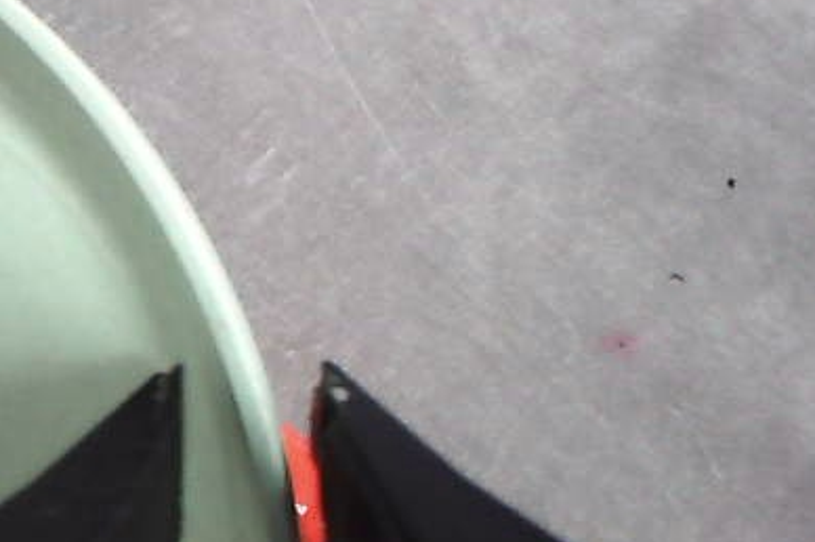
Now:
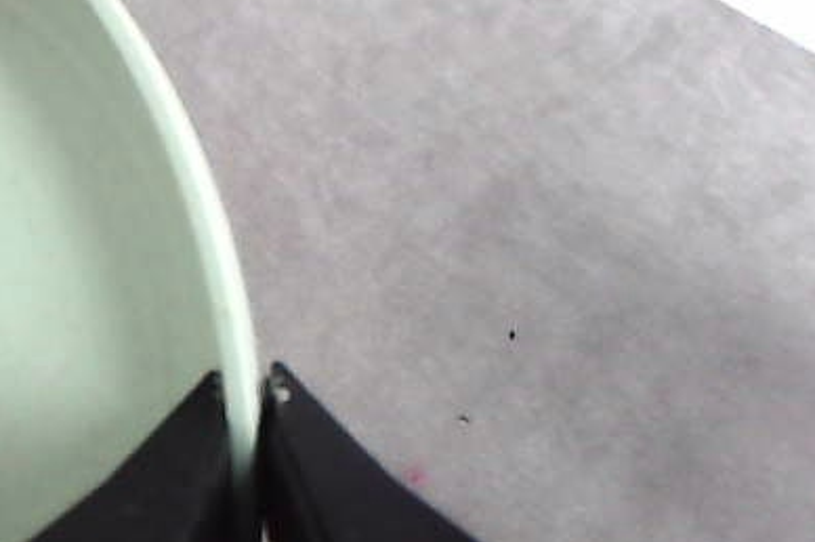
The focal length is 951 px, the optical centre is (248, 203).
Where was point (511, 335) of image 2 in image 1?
[730, 182]
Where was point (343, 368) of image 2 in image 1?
[528, 224]
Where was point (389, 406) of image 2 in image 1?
[585, 264]
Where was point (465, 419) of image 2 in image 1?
[679, 277]
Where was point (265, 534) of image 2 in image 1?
on the gripper
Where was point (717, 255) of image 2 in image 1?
out of view
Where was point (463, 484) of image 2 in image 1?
[680, 349]
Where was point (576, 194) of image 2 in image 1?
[799, 23]
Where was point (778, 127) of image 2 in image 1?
out of view
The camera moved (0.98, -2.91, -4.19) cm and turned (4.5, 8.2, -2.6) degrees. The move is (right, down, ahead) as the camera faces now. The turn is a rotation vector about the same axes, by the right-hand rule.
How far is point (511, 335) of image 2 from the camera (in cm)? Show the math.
Same point in image 1: (730, 182)
Lens distortion: small
With the camera's turn undone = (730, 182) rotated by (-4.5, -8.2, 2.6) degrees = (569, 274)
Shift in y = 274 − 335 = -61 px
Pixels from centre = 274 − 203 = 71 px
Depth = (focal length × move down − pixels from centre × move ahead) / shift = (951 × (-2.91) − 71 × (-4.19)) / (-61) = (-2767.41 − (-297.49)) / (-61) = -2469.92 / (-61) = 40.5 cm
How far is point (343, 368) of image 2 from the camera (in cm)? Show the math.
Same point in image 1: (528, 224)
Lens distortion: small
With the camera's turn undone = (528, 224) rotated by (-4.5, -8.2, 2.6) degrees = (383, 307)
Shift in y = 307 − 368 = -61 px
Pixels from centre = 307 − 203 = 104 px
Depth = (focal length × move down − pixels from centre × move ahead) / shift = (951 × (-2.91) − 104 × (-4.19)) / (-61) = (-2767.41 − (-435.76)) / (-61) = -2331.65 / (-61) = 38.2 cm
